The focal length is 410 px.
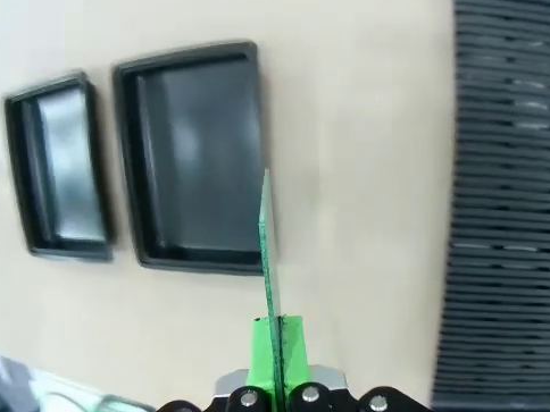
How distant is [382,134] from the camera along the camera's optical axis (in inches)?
12.35

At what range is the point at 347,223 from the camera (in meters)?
0.340

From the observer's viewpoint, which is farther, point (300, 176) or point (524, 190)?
point (300, 176)

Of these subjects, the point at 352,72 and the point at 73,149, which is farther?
the point at 73,149

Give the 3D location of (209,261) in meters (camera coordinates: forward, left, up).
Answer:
(0.362, 0.059, -0.049)

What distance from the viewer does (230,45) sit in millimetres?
302

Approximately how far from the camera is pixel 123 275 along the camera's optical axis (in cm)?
42.8

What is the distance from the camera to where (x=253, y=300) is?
0.386 metres

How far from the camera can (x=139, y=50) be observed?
356mm

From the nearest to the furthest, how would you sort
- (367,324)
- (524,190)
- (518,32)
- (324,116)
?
(518,32)
(524,190)
(324,116)
(367,324)

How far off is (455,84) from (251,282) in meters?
0.248

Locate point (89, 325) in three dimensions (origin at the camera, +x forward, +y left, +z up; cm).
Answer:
(46.9, 23.7, -14.6)

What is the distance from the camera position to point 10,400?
2.122 meters

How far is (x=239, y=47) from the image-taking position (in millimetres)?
300

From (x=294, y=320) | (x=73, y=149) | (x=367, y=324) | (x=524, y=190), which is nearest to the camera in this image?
(x=294, y=320)

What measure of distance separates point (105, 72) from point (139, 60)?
7.0 centimetres

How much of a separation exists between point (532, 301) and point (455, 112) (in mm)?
167

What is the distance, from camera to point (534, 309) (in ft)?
0.937

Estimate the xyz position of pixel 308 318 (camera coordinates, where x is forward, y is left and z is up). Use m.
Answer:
(0.373, -0.031, -0.105)

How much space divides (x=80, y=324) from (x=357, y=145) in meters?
0.404

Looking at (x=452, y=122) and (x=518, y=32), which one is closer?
(x=518, y=32)

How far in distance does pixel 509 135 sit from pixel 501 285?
120 millimetres

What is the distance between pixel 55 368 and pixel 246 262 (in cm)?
39.9
